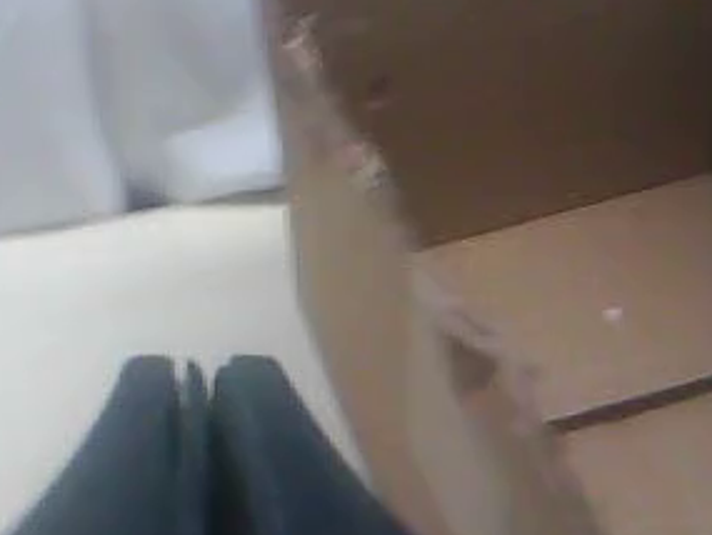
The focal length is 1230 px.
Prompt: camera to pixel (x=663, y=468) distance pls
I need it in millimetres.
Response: 485mm

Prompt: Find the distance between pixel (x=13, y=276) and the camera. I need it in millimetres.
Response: 549mm

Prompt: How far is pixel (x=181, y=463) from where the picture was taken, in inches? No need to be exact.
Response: 4in

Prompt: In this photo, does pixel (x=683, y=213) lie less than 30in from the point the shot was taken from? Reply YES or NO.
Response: YES

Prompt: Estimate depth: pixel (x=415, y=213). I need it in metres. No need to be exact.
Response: 0.52m

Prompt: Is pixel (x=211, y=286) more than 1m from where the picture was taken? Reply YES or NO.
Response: NO

